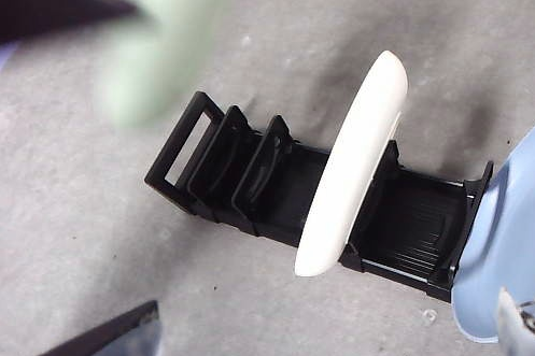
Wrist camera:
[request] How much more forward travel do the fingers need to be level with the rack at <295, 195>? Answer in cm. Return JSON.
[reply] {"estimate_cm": 39.1}
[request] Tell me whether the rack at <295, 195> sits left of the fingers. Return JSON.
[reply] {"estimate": true}
